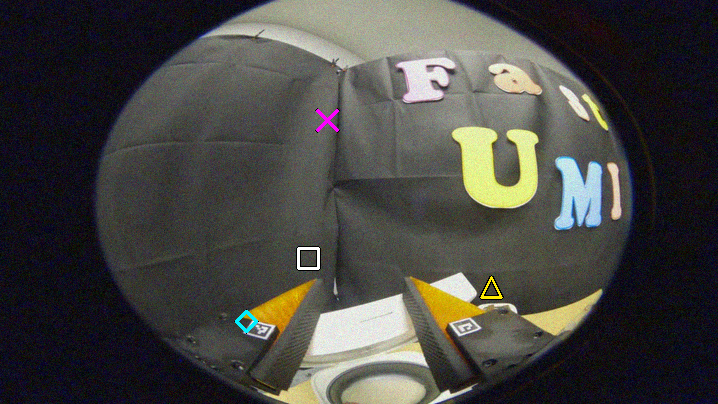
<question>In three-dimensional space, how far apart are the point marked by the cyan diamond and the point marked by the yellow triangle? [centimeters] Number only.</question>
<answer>76.6</answer>
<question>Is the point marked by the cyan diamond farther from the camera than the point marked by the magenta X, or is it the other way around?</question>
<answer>point marked by the magenta X</answer>
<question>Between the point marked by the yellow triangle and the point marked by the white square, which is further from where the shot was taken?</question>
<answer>point marked by the white square</answer>
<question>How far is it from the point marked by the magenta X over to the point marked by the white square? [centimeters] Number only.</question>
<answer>76.1</answer>
